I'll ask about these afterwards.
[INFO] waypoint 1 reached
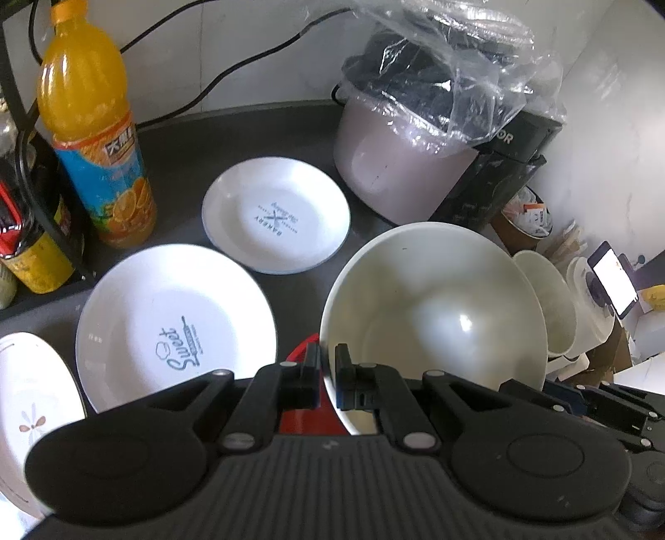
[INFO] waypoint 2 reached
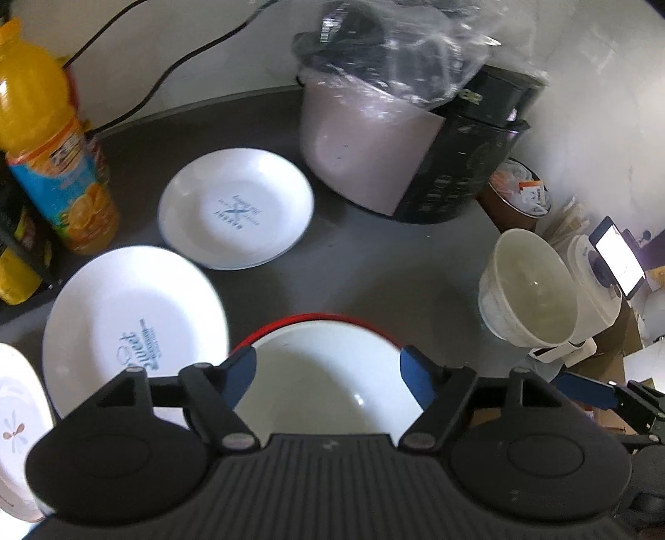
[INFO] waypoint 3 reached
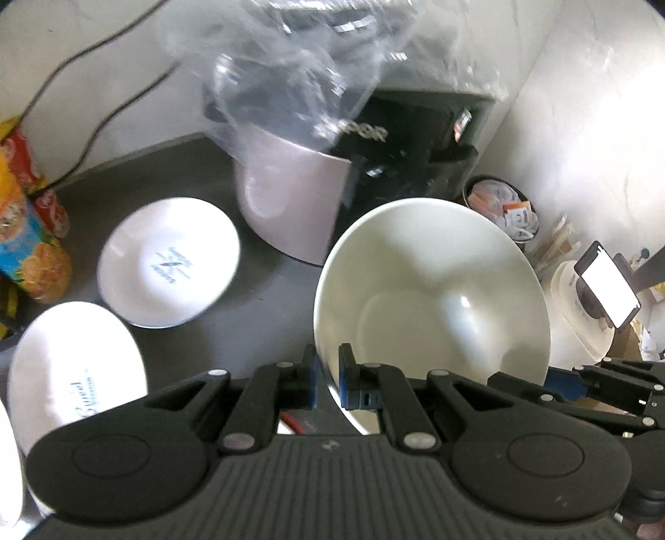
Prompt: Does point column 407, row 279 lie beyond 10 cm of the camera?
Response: Yes.

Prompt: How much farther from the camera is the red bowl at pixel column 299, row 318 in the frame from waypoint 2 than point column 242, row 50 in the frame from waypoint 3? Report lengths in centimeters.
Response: 7.1

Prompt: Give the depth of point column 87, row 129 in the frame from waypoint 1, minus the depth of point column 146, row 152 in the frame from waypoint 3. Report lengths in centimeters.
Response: -21.4

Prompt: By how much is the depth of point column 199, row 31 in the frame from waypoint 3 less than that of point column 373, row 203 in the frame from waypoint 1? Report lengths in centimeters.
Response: 24.1

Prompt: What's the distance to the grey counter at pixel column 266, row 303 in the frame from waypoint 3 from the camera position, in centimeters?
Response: 34.7

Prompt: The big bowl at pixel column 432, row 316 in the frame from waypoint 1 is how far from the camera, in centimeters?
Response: 21.8

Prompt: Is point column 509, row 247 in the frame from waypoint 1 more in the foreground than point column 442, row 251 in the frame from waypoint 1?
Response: No.

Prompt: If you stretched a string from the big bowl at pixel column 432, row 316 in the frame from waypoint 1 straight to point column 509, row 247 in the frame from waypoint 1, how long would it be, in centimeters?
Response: 72.6

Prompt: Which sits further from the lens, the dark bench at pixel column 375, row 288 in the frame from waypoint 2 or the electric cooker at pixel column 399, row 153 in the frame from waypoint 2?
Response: dark bench

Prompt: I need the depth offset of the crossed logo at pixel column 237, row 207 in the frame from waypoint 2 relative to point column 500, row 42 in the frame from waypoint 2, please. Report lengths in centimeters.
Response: 19.1

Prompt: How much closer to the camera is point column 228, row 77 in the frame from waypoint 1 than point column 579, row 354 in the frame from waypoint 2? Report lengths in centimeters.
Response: 21.5

